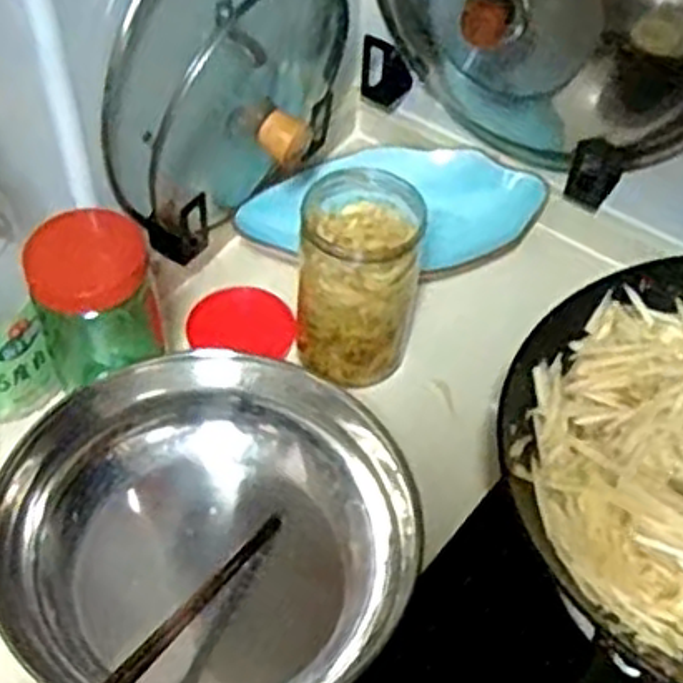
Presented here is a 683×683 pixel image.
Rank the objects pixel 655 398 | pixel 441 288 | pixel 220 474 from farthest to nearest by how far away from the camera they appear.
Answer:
pixel 441 288 → pixel 220 474 → pixel 655 398

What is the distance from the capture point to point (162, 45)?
73.6 centimetres

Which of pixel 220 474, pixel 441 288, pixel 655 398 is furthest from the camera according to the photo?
pixel 441 288

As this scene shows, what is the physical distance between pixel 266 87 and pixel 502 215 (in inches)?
10.01

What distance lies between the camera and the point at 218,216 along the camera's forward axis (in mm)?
891

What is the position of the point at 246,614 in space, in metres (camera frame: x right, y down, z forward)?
(-0.075, 0.217, 0.722)

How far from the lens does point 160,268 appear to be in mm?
858

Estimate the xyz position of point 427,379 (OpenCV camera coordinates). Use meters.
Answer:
(0.079, 0.039, 0.902)

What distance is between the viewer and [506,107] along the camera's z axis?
3.029ft

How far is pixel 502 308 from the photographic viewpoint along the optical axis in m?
0.926

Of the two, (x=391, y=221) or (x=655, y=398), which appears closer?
(x=655, y=398)

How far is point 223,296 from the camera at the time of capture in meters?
0.867

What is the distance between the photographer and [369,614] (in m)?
0.661

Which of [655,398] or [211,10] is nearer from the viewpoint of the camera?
[655,398]

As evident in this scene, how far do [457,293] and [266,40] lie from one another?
0.933ft

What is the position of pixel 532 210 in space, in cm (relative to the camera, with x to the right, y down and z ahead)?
(17.7, -12.0, 93.1)

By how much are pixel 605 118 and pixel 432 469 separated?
0.344 m

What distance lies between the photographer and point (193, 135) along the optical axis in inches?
31.41

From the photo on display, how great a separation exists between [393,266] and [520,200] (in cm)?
23.7

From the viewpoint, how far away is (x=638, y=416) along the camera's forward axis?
25.20 inches

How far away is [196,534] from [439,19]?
0.510m

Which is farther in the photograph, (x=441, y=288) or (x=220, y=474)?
(x=441, y=288)

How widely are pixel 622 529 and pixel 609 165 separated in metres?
0.374
